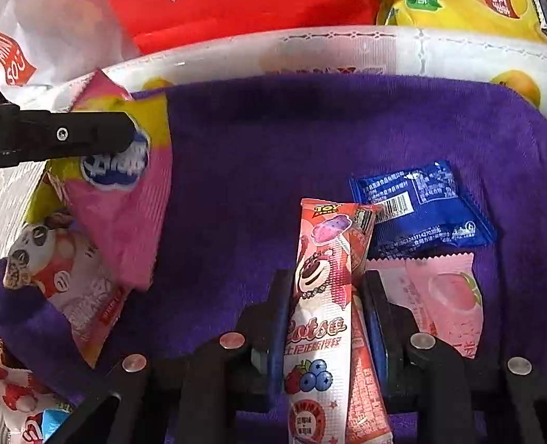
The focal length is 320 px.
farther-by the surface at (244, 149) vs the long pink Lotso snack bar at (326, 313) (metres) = 0.110
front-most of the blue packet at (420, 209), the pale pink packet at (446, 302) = pale pink packet
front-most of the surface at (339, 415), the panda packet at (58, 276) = surface at (339, 415)
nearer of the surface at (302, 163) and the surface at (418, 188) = surface at (418, 188)
